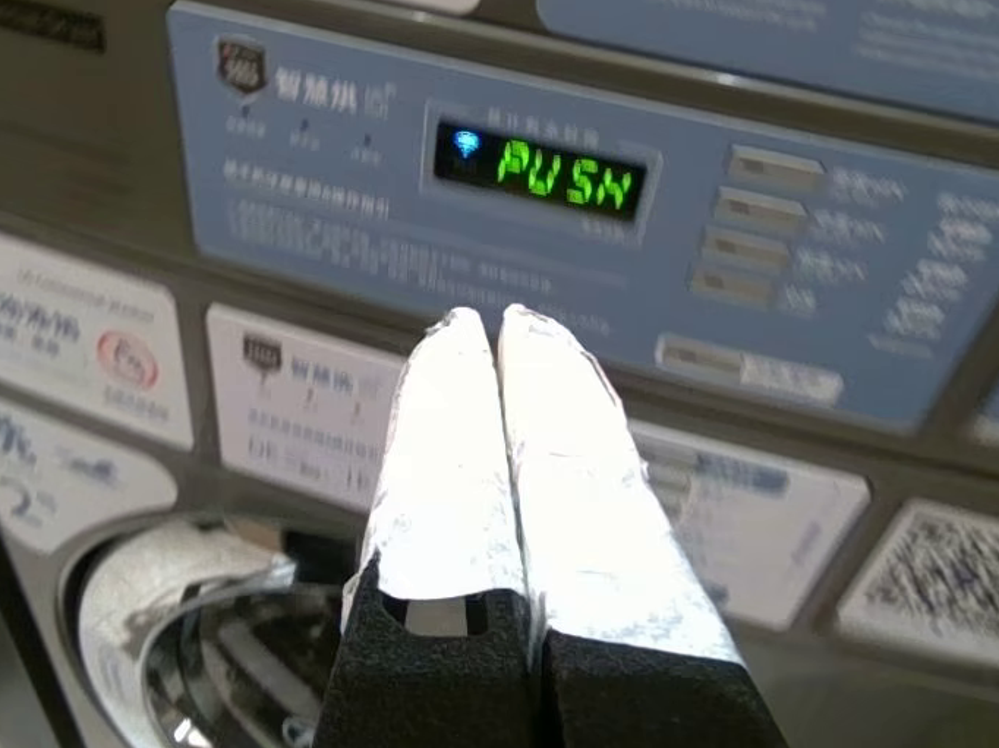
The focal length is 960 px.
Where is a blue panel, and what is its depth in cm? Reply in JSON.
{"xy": [588, 212], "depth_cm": 31.5}
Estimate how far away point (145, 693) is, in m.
0.711
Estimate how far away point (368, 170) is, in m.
0.331
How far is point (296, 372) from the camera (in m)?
0.415
